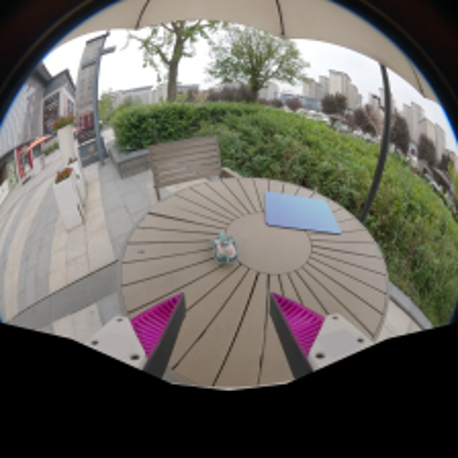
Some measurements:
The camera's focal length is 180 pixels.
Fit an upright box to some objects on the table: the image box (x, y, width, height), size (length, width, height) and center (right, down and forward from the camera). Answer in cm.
1. small teal figurine: [213, 233, 24, 31]; [8.4, 5.1, 2.1]; [-1.1, 4.9, 43.4] cm

